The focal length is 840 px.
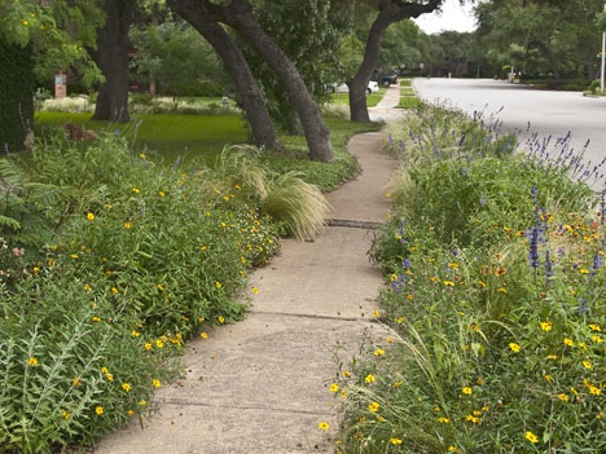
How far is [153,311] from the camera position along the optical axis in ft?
17.3

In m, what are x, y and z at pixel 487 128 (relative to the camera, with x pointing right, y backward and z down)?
(2.87, -13.19, -1.54)

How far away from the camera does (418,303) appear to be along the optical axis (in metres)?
4.97

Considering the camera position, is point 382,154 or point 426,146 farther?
point 382,154

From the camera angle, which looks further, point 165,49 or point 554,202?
point 165,49

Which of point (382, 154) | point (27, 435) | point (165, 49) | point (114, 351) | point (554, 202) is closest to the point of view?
point (27, 435)

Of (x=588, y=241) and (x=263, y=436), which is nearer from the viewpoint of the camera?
(x=263, y=436)

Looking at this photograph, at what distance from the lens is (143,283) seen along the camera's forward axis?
5.31 m

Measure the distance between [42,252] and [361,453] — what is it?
9.24 ft

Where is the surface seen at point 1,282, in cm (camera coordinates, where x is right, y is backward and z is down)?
(-179, -491, 33)

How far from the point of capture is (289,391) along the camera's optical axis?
4556 mm

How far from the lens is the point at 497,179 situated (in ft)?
24.7

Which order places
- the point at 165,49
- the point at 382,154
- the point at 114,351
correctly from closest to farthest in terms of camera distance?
the point at 114,351, the point at 382,154, the point at 165,49

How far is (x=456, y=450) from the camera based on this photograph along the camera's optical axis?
10.6 feet

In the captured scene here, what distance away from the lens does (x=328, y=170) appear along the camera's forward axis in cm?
1283

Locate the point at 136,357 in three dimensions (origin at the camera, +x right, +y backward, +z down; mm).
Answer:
(-855, -4280, 671)

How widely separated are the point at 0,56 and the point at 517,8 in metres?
19.3

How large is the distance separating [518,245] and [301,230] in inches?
146

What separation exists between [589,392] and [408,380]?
797mm

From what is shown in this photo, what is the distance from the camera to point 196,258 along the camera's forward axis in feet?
18.8

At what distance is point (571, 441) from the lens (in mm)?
3178

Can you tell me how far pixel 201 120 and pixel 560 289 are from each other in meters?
22.0

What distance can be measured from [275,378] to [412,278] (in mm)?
1323
